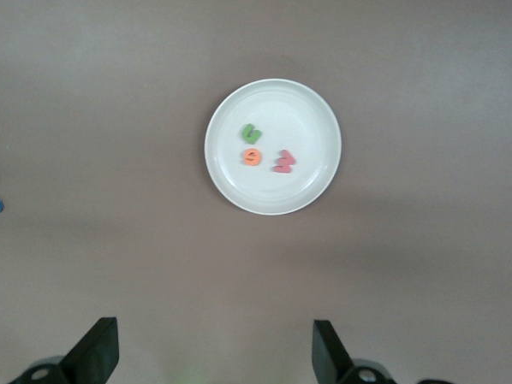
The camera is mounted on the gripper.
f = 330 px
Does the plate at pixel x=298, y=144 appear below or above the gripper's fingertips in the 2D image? above
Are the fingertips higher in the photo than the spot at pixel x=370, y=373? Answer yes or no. yes
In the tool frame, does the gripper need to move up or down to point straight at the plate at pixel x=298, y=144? up
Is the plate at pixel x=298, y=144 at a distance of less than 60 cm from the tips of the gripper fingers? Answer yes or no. yes
